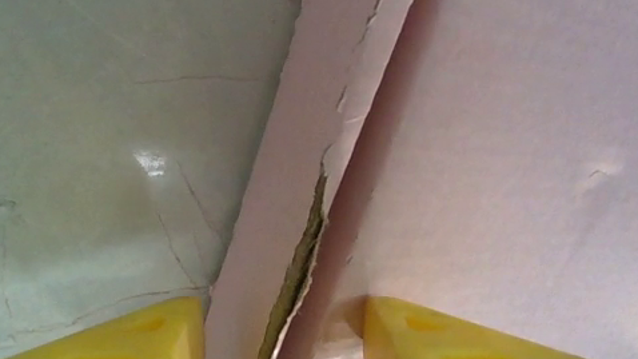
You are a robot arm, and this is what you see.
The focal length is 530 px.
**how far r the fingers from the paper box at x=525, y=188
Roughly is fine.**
5 centimetres

